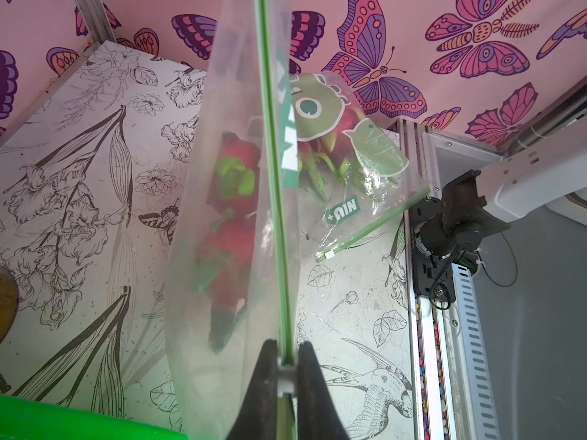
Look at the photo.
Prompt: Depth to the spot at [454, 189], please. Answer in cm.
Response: 37.4 cm.

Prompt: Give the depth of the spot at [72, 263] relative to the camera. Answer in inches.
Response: 13.3 in.

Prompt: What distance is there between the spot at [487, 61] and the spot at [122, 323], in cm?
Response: 76.0 cm.

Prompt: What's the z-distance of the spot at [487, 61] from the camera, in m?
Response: 0.489 m.

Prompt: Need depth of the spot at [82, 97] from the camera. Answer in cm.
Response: 45.7 cm.

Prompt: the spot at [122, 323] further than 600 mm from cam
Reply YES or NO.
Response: NO.

